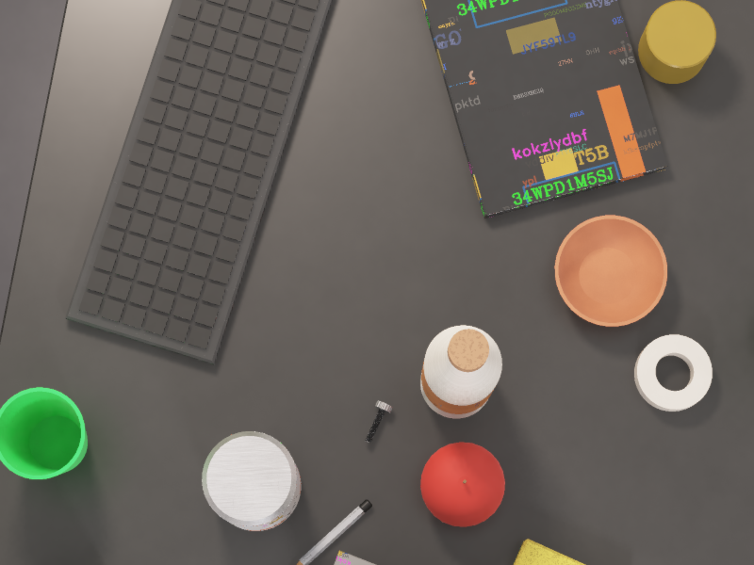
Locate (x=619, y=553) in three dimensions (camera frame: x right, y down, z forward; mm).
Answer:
(200, 224, 1743)

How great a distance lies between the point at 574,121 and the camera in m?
1.783

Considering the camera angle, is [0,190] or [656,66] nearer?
[656,66]

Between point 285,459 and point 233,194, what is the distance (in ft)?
0.830

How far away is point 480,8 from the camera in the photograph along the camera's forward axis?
1.797m

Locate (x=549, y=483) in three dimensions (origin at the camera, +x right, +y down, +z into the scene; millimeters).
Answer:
(143, 167, 1752)

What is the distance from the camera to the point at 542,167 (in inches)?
69.94

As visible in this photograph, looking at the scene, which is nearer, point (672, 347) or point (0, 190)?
point (672, 347)

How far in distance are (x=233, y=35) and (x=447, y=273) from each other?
272 mm

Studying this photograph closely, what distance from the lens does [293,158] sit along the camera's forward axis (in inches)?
70.60

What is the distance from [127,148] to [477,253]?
1.010ft

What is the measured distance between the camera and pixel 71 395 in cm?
176.2

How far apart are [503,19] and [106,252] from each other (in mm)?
390

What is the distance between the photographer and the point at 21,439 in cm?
172.7

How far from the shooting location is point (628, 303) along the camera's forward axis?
1.767 metres

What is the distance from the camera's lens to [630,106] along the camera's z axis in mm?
1785

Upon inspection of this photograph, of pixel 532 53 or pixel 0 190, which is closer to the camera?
pixel 532 53
